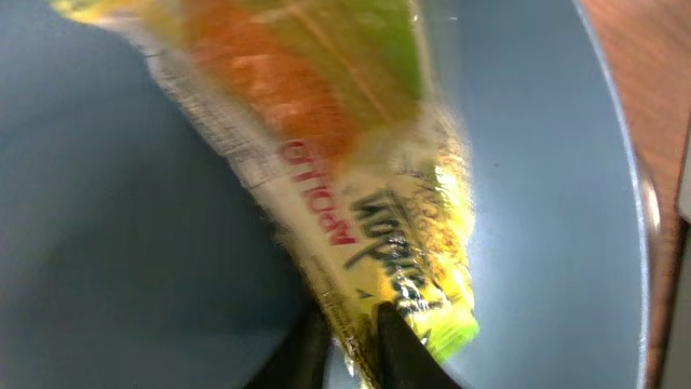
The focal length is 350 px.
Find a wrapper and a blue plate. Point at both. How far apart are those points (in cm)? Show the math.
Wrapper: at (296, 77), depth ~ 8.2 cm
Blue plate: at (152, 292), depth ~ 8.4 cm
Gap in the image plane ~ 6.2 cm
Depth gap = 8.4 - 8.2 = 0.2 cm
Distance = sqrt(gap in the image plane**2 + depth gap**2) = sqrt(6.2**2 + 0.2**2) = 6.2 cm
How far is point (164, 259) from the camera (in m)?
0.085
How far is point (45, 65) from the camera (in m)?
0.068
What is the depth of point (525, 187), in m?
0.100
